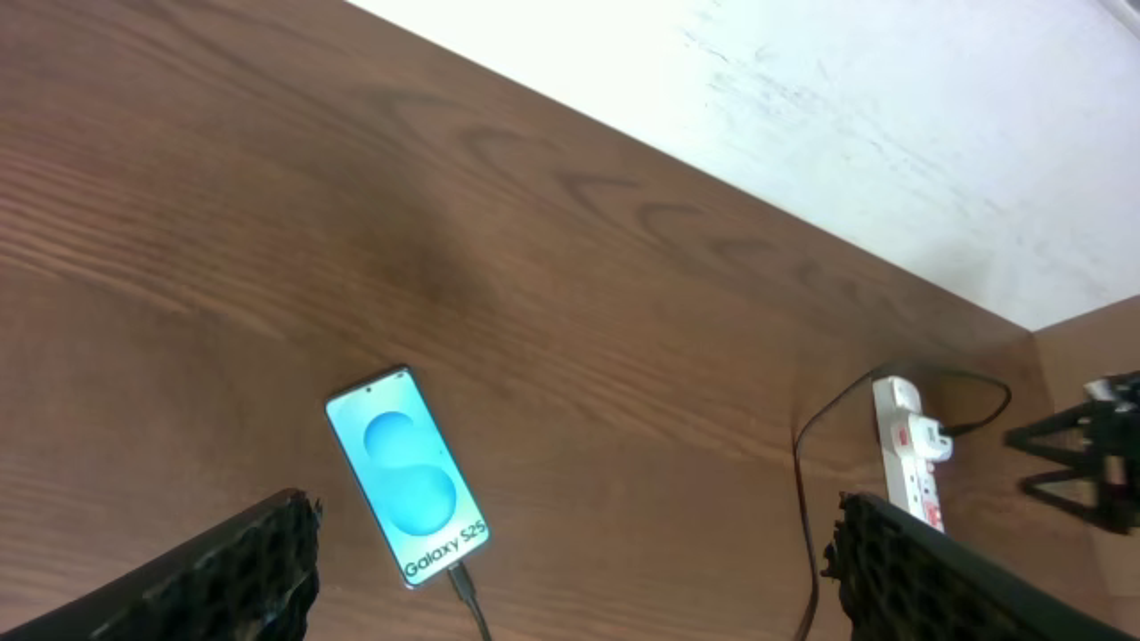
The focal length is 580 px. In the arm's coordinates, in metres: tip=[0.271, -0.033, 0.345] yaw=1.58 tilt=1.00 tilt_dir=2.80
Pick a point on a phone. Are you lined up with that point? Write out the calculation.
Phone: pixel (414, 486)
Where the gripper would land if it went straight down: (316, 580)
Offset right in the picture ≈ 0.055 m
Offset up in the picture ≈ 0.064 m
Picture right, in the arm's axes = (cos(yaw), sin(yaw)) = (cos(1.58), sin(1.58)) = (-0.009, 1.000)
Picture up, in the arm's axes = (-sin(yaw), cos(yaw)) = (-1.000, -0.009)
Move = offset right × picture right + offset up × picture up = 0.055 × (-0.009, 1.000) + 0.064 × (-1.000, -0.009) = (-0.064, 0.054) m
Target = tip + move = (0.271, -0.033) + (-0.064, 0.054) = (0.207, 0.021) m
Distance to move = √((-0.064)² + 0.054²) = 0.084 m
Lined up (within 0.02 m)? 0.084 ≥ 0.02, so no
